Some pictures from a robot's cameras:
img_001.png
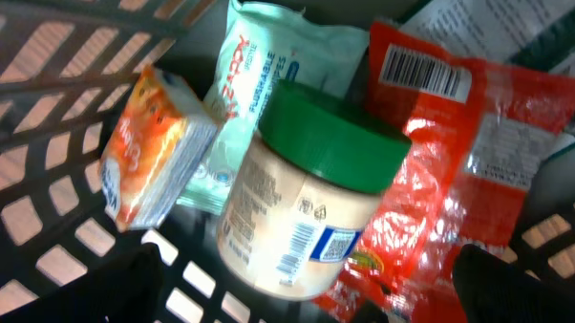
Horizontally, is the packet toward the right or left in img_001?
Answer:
left
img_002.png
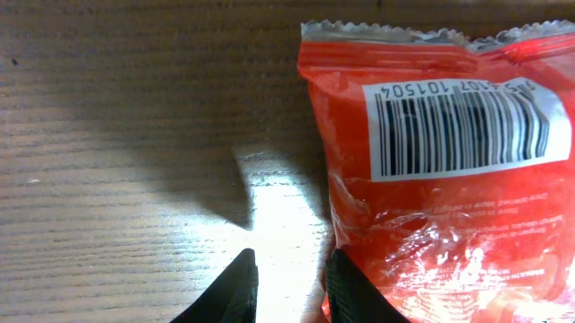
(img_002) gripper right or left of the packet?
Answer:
left
